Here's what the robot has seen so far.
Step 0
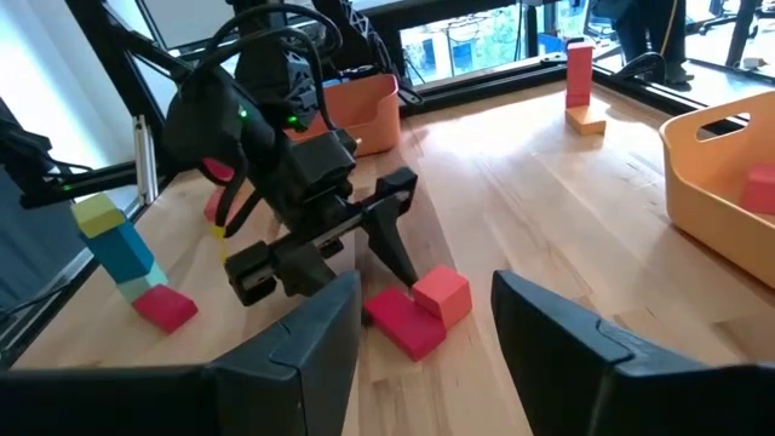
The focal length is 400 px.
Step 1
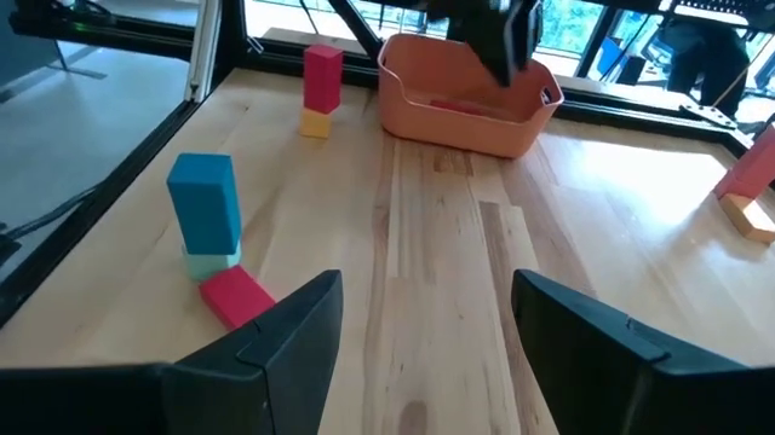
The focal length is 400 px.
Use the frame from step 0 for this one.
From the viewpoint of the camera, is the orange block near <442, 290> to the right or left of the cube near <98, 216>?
right
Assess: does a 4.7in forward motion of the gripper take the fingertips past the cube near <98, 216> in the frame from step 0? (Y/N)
N
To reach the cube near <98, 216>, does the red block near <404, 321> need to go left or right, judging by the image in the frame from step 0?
left
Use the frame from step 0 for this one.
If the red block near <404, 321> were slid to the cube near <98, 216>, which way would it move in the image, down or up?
up
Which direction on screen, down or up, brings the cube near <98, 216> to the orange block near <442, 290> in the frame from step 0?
down
